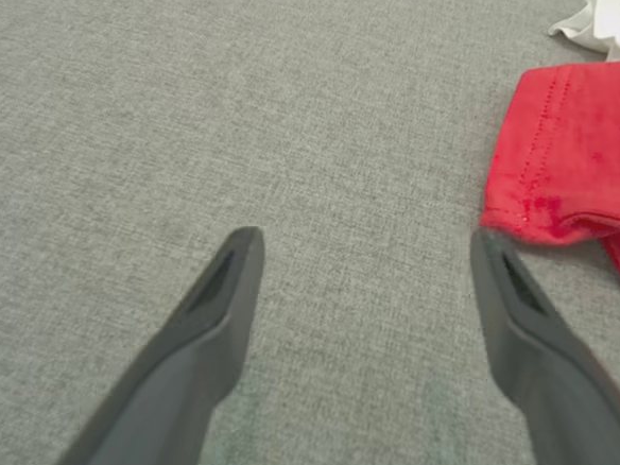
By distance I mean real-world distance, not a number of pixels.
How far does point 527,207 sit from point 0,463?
0.500 ft

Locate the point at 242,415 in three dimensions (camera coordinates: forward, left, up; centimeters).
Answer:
(12.7, 1.6, -4.4)

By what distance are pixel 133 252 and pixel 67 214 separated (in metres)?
0.024

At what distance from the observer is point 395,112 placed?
7.59 inches

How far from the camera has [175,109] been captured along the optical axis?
18.5 centimetres

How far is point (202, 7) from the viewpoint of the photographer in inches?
8.96

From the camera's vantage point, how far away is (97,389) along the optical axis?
0.422 feet

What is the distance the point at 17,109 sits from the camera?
18.0cm

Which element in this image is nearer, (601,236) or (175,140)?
(601,236)

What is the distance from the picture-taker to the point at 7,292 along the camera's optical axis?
0.141 m

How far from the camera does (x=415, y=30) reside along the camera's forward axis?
231 mm

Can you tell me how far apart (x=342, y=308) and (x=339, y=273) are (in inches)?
0.44

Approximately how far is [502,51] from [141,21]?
15.7 centimetres

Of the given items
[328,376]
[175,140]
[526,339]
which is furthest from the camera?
[175,140]

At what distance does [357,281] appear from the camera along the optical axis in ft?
0.489

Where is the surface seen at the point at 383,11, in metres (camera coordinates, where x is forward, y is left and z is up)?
(0.238, -0.035, 0.104)

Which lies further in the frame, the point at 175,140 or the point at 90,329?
the point at 175,140

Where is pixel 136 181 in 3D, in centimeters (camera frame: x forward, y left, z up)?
(16.4, 5.3, 1.6)

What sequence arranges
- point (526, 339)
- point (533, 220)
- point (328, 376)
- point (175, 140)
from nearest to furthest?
point (526, 339) < point (328, 376) < point (533, 220) < point (175, 140)

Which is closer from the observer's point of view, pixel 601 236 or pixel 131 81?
pixel 601 236

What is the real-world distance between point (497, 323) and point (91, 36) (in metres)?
0.195

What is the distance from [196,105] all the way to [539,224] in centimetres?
12.3

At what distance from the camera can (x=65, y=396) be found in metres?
0.127
